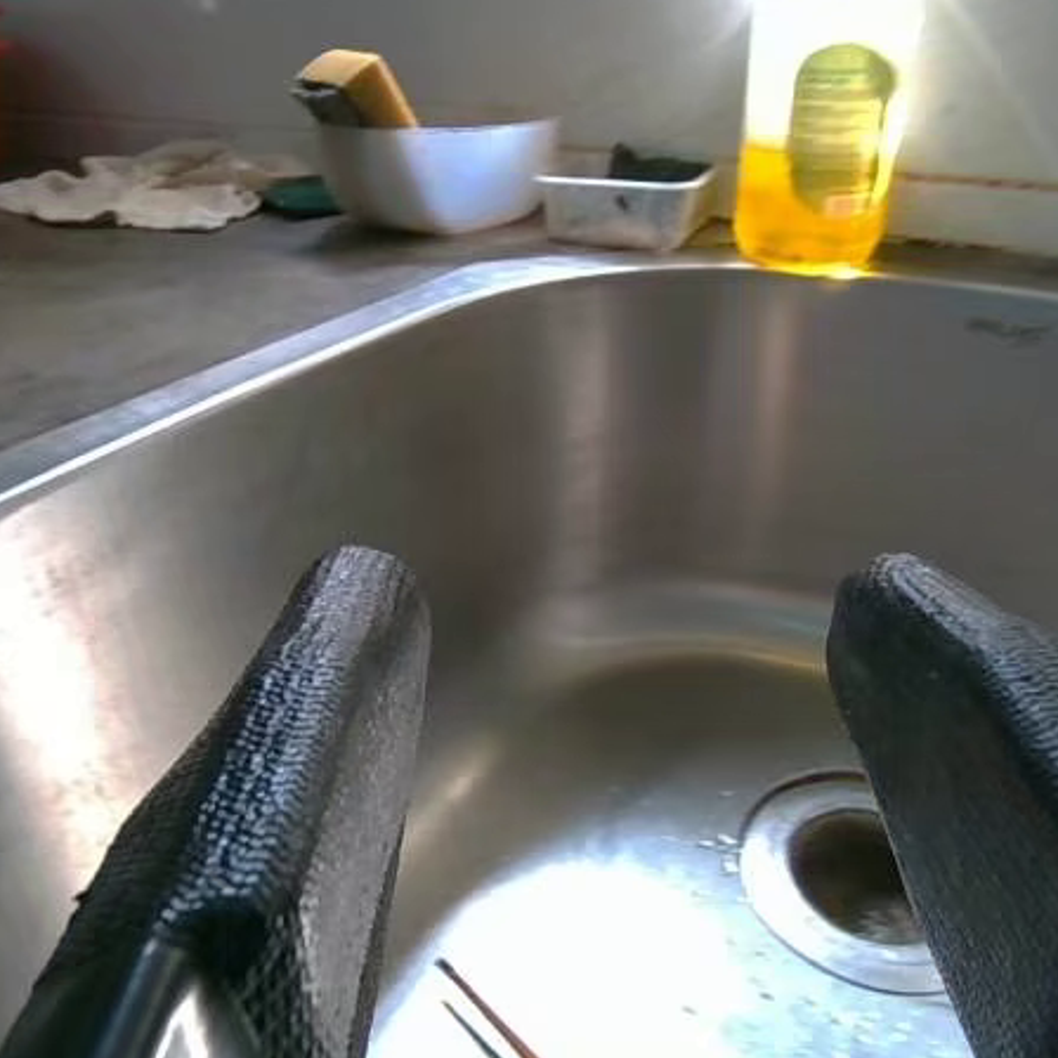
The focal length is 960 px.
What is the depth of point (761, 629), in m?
0.487
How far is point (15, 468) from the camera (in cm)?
25.1
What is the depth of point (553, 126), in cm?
48.4
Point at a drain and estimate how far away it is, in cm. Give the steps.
Position in the image: (846, 877)
Edges: (786, 784), (861, 986)
Apparent size = √((861 − 786)² + (986 − 784)²) = 215 px
True size ≈ 8.9 cm
Depth = focal length × true size / apparent size = 960 × 8.9 / 215 = 39.7 cm
